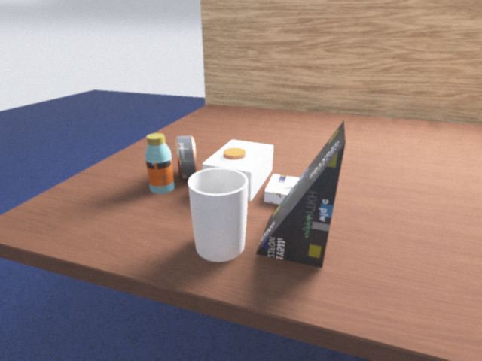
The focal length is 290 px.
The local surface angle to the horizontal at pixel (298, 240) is 90°.
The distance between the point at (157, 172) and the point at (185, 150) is 66 mm.
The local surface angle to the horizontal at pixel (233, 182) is 90°.
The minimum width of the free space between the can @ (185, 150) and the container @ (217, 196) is 151 mm.
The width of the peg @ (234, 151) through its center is 45 mm.
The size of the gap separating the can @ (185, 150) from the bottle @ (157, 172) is 11 mm.
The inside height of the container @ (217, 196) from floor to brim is 98 mm.
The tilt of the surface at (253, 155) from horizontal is 0°.
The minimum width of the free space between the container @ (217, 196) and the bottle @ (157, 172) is 147 mm.
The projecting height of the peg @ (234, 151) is 9 mm.
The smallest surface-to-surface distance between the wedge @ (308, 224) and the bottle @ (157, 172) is 197 mm.
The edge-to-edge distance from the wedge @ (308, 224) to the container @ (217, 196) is 18 mm.
